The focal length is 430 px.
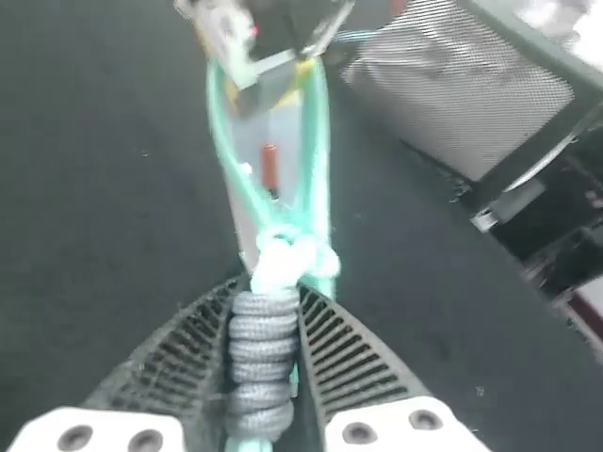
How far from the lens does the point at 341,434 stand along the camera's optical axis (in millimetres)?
75

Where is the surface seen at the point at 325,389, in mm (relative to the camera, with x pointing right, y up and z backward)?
(6, -35, -89)

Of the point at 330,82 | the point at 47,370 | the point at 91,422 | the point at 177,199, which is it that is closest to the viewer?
the point at 91,422

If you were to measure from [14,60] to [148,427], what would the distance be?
416 millimetres

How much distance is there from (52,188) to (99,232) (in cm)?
4.9

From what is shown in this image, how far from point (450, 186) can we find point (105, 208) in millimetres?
389

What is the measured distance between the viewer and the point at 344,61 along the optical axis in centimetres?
64.7

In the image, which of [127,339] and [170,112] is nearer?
[127,339]

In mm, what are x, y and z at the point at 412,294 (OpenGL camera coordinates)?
(109, -70, -401)

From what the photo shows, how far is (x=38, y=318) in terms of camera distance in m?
0.27

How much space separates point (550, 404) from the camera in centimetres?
38.7

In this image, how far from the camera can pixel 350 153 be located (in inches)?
19.21

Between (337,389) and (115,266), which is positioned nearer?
(337,389)

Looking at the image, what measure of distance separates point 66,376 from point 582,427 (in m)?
0.43

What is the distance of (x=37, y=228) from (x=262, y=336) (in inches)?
10.04

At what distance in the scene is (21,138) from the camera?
33.1cm

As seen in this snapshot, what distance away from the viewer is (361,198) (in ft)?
1.48

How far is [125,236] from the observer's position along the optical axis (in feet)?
1.04

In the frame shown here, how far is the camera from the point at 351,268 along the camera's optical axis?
390 millimetres

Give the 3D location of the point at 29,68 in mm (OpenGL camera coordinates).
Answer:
(-235, 134, -379)

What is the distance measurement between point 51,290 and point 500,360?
1.232ft

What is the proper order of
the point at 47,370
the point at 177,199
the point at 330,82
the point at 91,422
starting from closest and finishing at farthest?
the point at 91,422 → the point at 47,370 → the point at 177,199 → the point at 330,82
